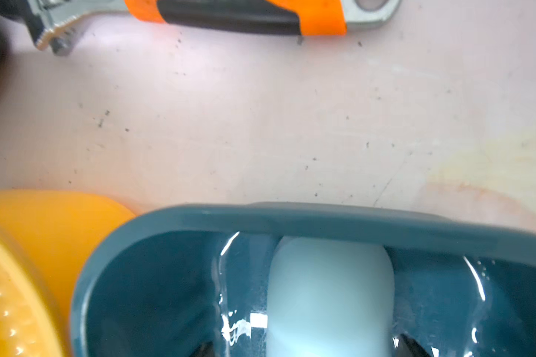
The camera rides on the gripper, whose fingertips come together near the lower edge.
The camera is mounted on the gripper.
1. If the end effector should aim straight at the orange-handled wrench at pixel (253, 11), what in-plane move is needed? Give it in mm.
left by 20, up by 110
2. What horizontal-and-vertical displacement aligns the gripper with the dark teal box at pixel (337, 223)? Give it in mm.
right by 7, up by 62
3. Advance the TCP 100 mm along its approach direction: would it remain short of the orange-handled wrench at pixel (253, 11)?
no
